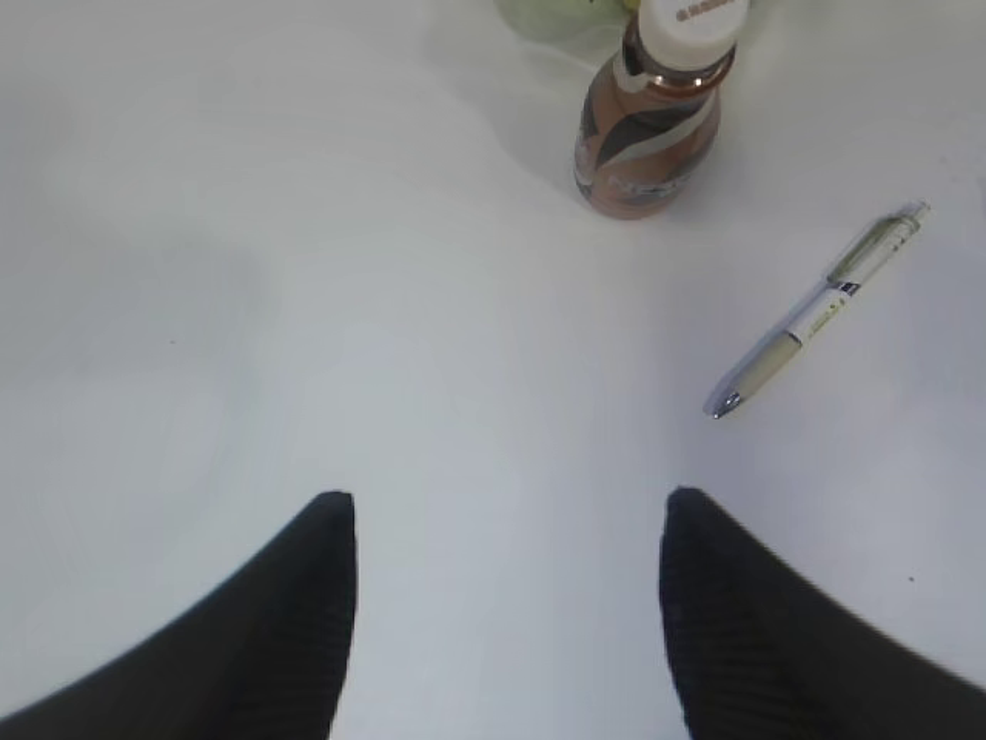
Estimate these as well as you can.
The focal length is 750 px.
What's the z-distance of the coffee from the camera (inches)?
10.5 inches

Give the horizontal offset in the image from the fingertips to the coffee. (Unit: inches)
right by 2.1 inches

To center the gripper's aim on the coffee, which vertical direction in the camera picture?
up

